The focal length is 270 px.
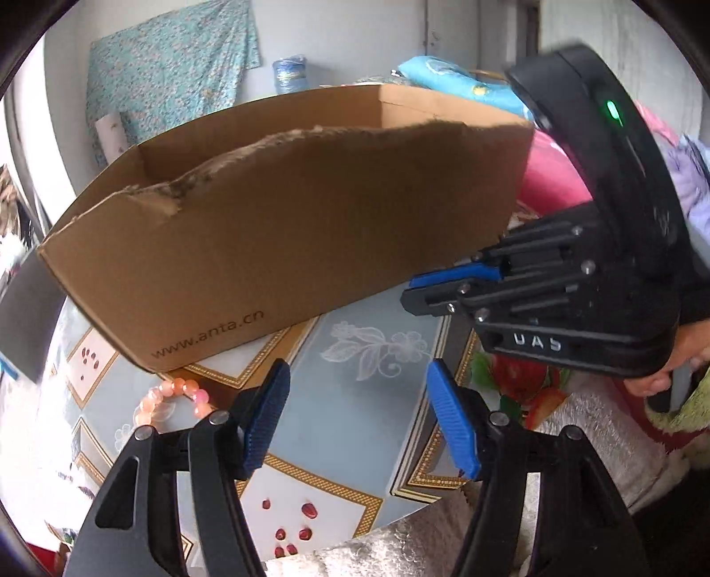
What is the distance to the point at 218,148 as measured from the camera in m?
0.237

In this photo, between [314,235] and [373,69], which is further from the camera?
[373,69]

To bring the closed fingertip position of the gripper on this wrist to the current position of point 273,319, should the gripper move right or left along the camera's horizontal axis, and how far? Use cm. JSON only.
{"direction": "left", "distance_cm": 4.7}

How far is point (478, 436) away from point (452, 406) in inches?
0.69

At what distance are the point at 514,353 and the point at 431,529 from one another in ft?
0.304

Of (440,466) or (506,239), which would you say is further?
(506,239)

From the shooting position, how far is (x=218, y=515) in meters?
0.040

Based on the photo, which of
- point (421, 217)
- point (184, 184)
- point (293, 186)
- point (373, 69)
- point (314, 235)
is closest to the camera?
point (184, 184)

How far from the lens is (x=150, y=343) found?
12.1 centimetres

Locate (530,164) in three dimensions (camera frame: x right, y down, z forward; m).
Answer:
(0.260, -0.203, 0.310)

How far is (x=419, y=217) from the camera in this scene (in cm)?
14.9

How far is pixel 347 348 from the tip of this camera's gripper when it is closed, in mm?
23

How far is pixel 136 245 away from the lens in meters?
0.083

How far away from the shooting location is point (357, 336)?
15.7cm

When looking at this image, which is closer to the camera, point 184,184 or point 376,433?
point 184,184

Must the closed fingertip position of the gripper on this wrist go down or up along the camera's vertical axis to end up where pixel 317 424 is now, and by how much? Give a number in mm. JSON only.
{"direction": "down", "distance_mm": 26}

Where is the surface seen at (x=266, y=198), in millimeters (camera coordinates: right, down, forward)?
(-35, -40, 98)

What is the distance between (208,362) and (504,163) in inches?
8.94

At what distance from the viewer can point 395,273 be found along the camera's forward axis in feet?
0.574

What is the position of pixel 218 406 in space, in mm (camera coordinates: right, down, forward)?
(-75, 58, 128)

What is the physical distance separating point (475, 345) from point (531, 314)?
0.067m

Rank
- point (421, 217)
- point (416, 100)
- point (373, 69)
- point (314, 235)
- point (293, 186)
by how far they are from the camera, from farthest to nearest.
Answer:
point (373, 69) → point (416, 100) → point (421, 217) → point (314, 235) → point (293, 186)

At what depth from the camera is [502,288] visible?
0.101m

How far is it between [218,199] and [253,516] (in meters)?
0.138

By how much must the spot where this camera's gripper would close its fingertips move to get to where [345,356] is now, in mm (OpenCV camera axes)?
(-5, -4, 18)

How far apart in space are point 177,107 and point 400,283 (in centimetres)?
217.0

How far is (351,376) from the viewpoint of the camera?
141mm
